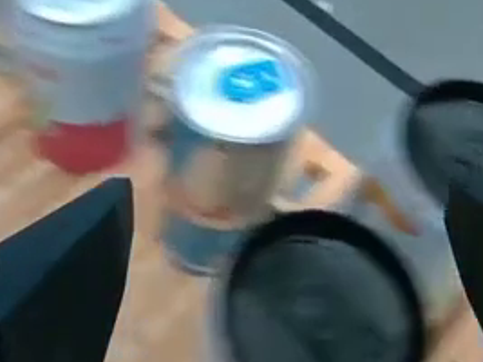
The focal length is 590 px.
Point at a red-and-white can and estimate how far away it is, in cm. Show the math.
Position in the image: (84, 15)
Edge pixels: (17, 51), (147, 51)
Size in pixels = 147 - 17 = 130 px
True size ≈ 5.4 cm
Depth = focal length · true size / size in pixels = 590 · 5.4 / 130 = 24.5 cm
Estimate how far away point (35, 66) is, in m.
0.246
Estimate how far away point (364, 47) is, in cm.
182.3
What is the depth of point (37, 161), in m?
0.325
